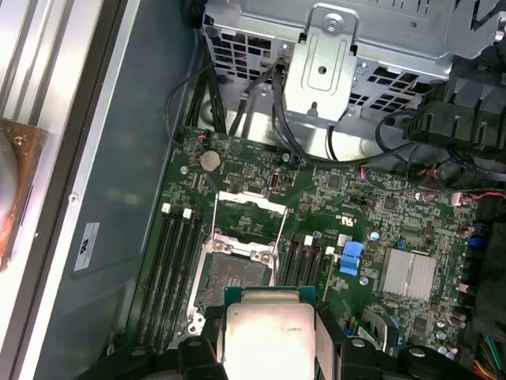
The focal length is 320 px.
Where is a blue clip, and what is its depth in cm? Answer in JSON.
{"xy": [350, 259], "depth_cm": 29.8}
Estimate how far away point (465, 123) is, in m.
0.234
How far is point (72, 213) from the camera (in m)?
0.158
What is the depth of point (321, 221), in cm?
30.5
